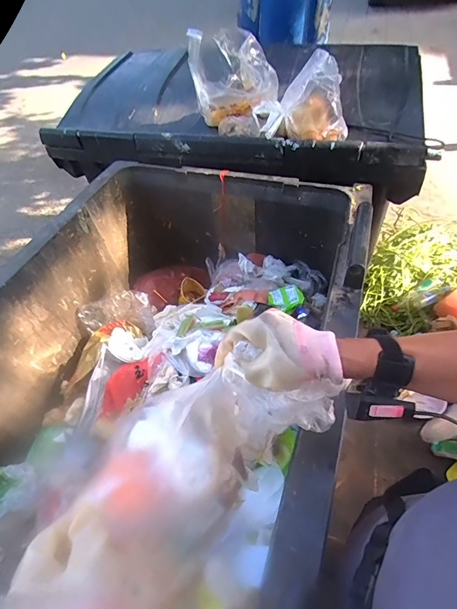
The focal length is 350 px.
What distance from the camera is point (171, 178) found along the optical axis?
1.02 metres

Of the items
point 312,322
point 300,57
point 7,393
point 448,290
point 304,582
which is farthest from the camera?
point 448,290

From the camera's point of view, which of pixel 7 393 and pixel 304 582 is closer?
pixel 304 582

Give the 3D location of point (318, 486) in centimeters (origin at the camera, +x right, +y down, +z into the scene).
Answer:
(11.6, 23.5, 45.5)

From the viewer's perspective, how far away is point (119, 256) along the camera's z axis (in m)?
1.10

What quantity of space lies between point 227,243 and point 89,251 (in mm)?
405

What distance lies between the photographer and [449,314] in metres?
1.47

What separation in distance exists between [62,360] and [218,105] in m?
0.84

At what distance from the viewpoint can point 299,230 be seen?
98.5 centimetres

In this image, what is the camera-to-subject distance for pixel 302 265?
104.8 cm

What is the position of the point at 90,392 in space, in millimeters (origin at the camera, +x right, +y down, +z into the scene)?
(-334, 213, 853)

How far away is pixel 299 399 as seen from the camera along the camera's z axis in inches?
14.94

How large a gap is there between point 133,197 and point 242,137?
378 millimetres

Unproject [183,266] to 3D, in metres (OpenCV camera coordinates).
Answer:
(-0.156, -0.134, 1.227)

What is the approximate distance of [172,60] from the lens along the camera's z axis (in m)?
1.31

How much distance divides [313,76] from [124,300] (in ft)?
2.49

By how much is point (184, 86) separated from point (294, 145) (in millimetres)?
566

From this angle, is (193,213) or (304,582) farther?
(193,213)

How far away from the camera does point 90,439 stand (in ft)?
2.64

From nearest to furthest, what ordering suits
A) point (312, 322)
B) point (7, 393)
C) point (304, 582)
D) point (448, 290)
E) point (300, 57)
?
point (304, 582)
point (7, 393)
point (312, 322)
point (300, 57)
point (448, 290)

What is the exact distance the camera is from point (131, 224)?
1.16 m

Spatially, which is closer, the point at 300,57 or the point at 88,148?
the point at 88,148

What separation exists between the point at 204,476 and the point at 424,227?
1902 mm
